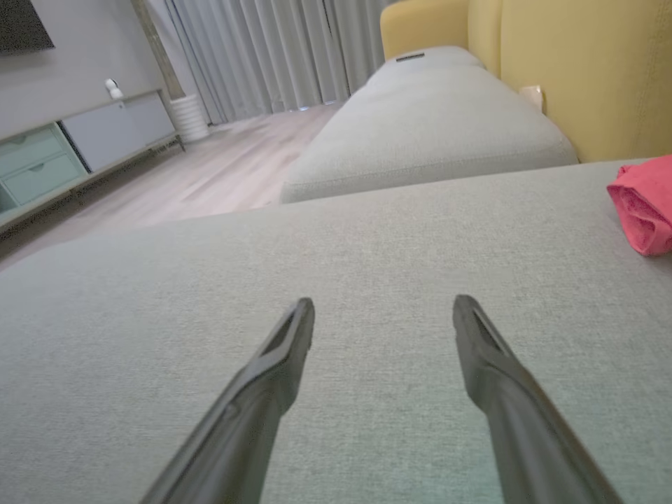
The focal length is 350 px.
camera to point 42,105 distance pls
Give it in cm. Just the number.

239.2

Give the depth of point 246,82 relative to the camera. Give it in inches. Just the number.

149.6

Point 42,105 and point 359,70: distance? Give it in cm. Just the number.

251.9

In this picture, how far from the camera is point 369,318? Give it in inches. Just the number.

8.8

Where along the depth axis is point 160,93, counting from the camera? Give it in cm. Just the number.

291.3

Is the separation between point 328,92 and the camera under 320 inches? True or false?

True

